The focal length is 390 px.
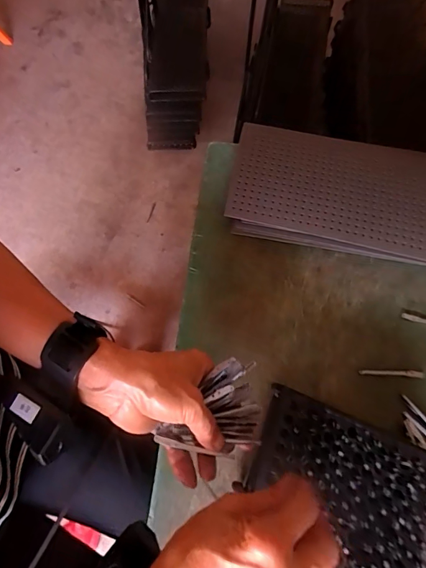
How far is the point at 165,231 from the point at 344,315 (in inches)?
27.89

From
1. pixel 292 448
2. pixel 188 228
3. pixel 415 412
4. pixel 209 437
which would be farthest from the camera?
pixel 188 228

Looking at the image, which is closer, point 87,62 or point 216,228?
point 216,228

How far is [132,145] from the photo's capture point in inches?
46.11

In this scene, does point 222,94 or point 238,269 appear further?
point 222,94

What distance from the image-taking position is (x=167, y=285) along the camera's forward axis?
106.4cm

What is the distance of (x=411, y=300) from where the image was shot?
19.21 inches

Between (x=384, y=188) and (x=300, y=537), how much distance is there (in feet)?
1.220

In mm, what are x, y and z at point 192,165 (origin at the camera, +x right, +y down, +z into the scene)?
(-63, -364, 1157)

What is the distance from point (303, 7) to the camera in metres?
1.120

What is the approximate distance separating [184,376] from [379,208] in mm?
313

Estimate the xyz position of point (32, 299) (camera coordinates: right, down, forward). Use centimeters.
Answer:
(-14.7, 1.2, 30.8)

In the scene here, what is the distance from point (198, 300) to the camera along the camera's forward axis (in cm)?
46.1

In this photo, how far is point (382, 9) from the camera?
1007 millimetres

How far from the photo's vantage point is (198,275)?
0.469 m

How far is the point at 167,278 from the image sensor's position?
1.070m

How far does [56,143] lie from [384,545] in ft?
3.819

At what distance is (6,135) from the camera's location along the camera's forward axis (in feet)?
3.622

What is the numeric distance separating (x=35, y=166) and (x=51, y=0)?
2.210 feet

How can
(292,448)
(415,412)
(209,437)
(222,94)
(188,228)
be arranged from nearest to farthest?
(209,437)
(292,448)
(415,412)
(188,228)
(222,94)

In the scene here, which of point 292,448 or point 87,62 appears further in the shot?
point 87,62

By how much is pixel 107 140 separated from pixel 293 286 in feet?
3.047

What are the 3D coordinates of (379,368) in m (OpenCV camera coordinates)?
(0.175, 0.085, 0.465)
